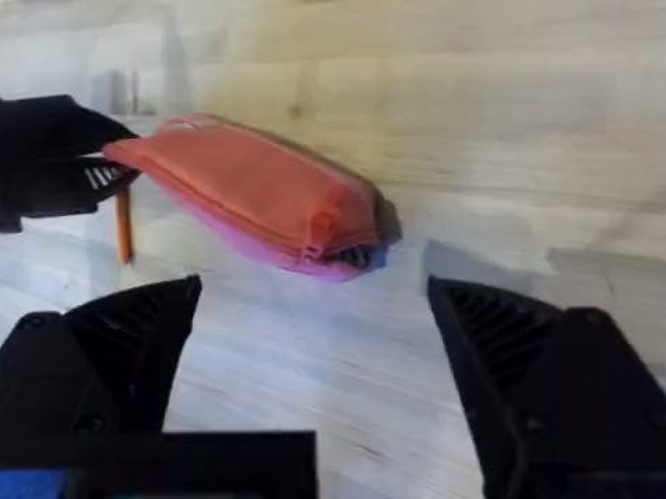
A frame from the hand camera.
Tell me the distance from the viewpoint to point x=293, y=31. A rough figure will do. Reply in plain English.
Measured from the camera, point x=293, y=31 is 16 in away.
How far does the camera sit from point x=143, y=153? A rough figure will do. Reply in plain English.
From where the picture was taken, point x=143, y=153 is about 14 in away.
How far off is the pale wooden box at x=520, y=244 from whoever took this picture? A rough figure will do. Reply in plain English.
I'd need a view that shows the pale wooden box, and this one doesn't.
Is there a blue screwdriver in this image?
No
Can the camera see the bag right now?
Yes
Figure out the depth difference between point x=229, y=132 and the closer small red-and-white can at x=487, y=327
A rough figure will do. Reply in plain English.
This image doesn't seem to have a small red-and-white can in it.
